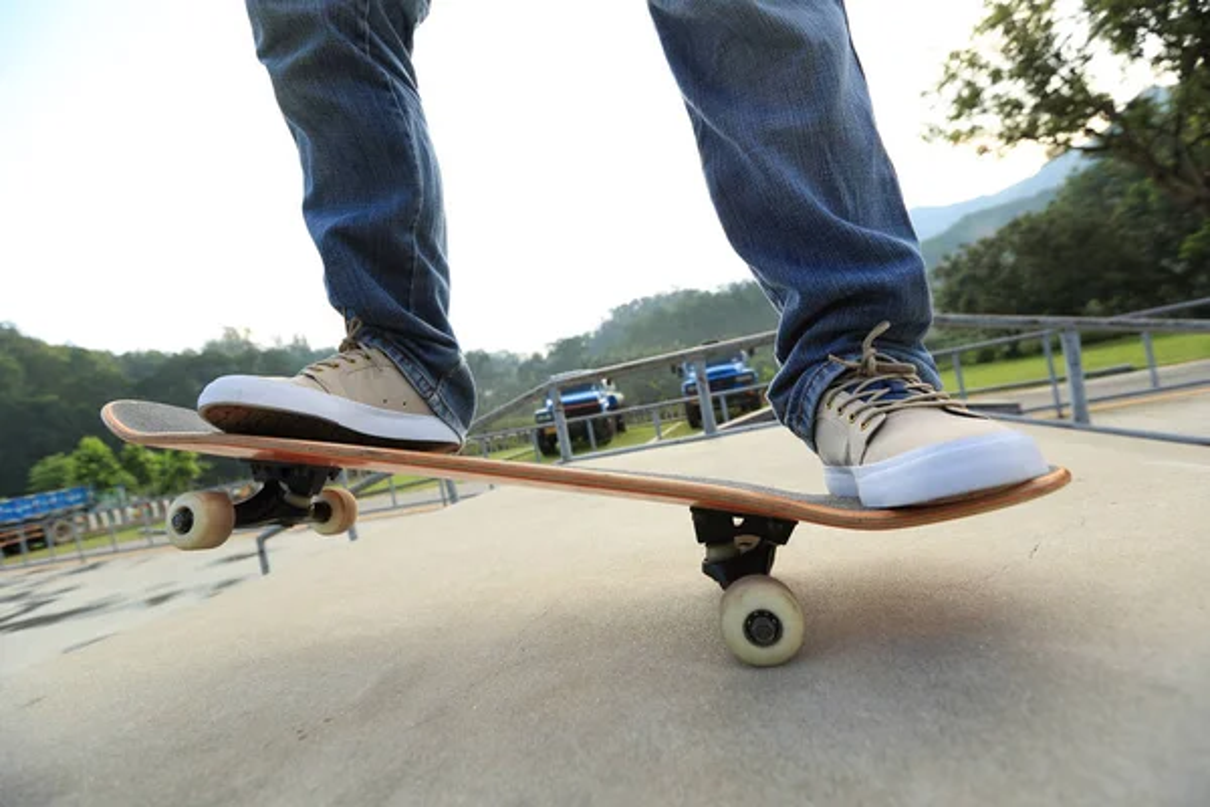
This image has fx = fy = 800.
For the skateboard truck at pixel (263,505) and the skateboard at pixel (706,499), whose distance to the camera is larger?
skateboard truck
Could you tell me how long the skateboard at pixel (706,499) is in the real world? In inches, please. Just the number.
28
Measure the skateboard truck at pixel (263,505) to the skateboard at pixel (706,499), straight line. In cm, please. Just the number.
42
